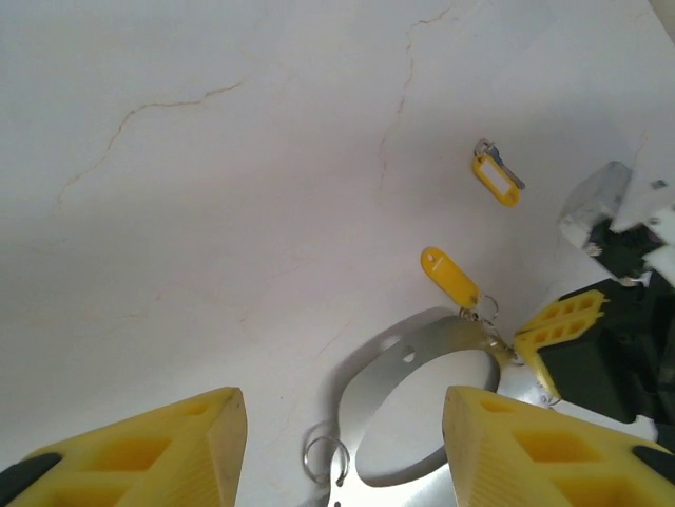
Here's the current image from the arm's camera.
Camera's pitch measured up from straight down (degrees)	30
